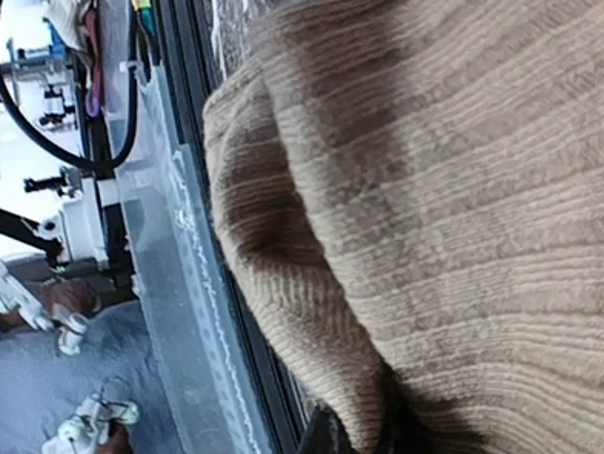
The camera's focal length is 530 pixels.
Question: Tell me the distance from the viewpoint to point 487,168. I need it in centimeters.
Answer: I'd estimate 6.9 cm.

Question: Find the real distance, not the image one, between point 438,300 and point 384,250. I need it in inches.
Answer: Just about 0.5 in.

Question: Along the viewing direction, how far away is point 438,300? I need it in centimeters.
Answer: That's 8.0 cm.

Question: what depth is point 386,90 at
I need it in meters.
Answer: It's roughly 0.085 m from the lens.

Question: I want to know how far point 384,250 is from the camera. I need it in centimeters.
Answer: Maybe 8.7 cm.

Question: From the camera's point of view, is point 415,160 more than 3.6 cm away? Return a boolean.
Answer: true

